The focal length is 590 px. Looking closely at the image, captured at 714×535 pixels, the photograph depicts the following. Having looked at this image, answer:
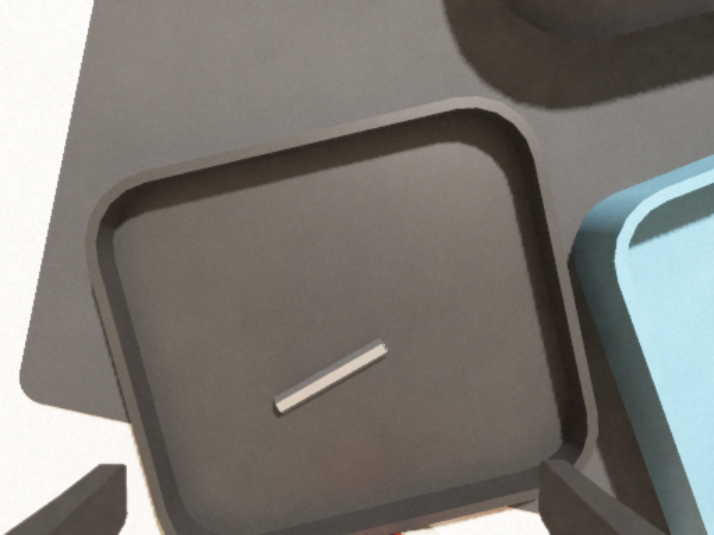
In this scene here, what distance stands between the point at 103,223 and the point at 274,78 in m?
0.08

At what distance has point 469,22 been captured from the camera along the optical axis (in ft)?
0.73

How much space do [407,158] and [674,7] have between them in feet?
0.34

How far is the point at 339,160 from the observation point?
0.731 feet

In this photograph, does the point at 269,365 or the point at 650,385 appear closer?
the point at 650,385

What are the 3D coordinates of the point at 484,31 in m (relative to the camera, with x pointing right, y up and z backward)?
(0.048, 0.089, -0.223)

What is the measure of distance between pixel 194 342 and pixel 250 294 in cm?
2.8

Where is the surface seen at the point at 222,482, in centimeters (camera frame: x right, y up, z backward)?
(-5.3, -8.4, -23.2)

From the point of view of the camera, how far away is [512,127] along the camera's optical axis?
0.21 meters

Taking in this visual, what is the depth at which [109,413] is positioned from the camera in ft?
0.76

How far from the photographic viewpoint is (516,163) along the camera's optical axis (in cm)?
22.4

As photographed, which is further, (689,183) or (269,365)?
(269,365)

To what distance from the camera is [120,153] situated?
0.22 m

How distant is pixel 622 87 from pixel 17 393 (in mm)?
263

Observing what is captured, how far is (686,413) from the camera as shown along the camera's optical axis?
234 millimetres

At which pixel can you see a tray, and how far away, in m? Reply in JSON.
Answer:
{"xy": [328, 282], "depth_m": 0.226}

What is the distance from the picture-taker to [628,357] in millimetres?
213
